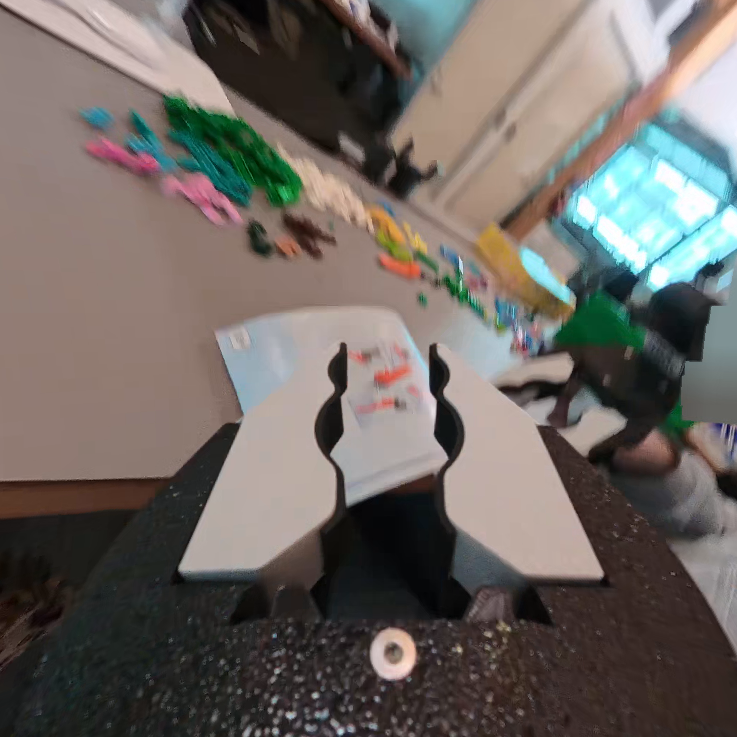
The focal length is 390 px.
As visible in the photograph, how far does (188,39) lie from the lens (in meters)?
0.584

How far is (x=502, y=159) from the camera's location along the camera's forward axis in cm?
480.4

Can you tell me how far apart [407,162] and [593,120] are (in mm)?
5490

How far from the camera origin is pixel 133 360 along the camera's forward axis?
0.652ft

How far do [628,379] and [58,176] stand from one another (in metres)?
0.424

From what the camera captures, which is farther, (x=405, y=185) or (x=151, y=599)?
(x=405, y=185)

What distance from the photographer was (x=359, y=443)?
8.38 inches

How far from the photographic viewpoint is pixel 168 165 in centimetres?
32.5

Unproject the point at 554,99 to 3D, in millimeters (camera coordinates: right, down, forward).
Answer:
(2120, -3015, 4403)

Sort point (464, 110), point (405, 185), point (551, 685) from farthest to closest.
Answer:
point (464, 110) → point (405, 185) → point (551, 685)

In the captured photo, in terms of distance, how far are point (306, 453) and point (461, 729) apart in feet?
0.180

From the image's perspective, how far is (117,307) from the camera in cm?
21.4

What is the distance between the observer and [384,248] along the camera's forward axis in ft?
1.762

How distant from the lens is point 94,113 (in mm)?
303

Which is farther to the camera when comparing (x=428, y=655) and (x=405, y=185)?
(x=405, y=185)

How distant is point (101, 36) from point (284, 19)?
5.484 feet

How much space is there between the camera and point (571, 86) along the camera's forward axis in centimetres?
433.6

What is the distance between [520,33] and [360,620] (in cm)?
512.6

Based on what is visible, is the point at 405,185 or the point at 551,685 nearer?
the point at 551,685

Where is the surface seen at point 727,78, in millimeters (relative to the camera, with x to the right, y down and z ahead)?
(3689, -2948, 3904)

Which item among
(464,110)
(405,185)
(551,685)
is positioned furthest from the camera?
(464,110)

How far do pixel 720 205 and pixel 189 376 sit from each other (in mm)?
6488

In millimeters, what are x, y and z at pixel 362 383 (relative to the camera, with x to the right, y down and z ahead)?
(-2, 10, 237)
